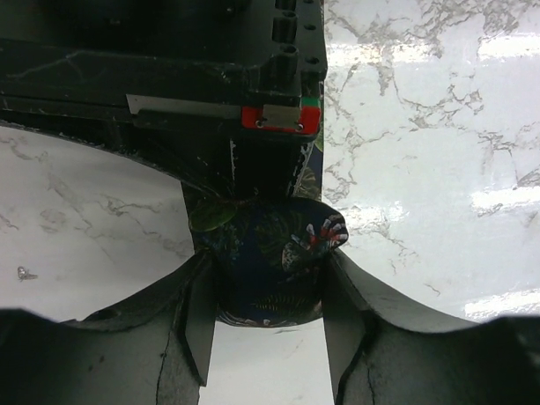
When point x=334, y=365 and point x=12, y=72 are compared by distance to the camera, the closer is point x=12, y=72.
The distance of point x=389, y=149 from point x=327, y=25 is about 0.069 metres.
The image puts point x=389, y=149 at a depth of 0.183 metres.
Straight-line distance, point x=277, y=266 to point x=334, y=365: 0.037 metres.
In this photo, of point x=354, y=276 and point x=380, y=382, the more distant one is point x=354, y=276.
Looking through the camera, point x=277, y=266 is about 0.122 metres away.
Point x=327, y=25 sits 0.164 metres from the camera.
